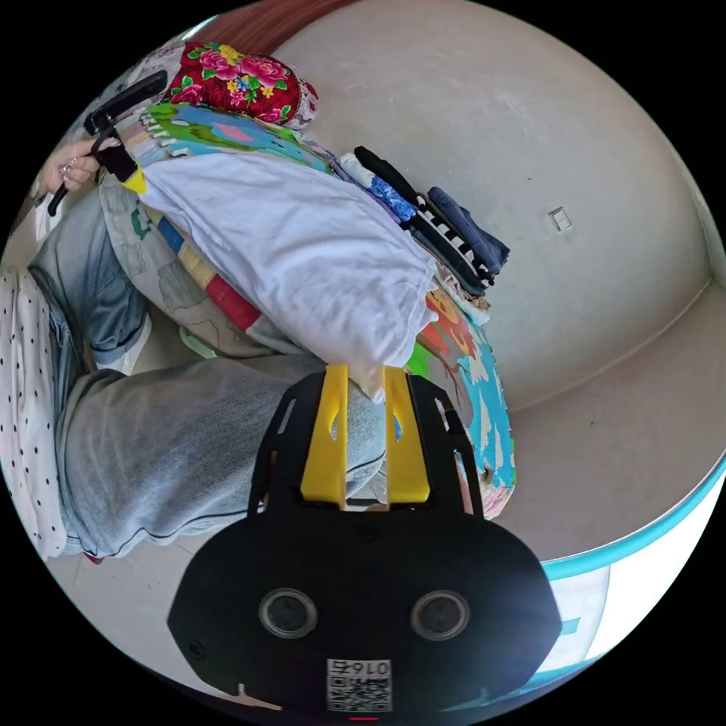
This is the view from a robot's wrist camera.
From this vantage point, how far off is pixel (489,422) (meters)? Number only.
0.511
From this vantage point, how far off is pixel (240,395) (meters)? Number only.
0.223
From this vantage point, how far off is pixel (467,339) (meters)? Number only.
0.739
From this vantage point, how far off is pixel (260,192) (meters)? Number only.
0.266
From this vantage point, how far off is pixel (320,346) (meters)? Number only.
0.277
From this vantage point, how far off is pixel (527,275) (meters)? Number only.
1.189
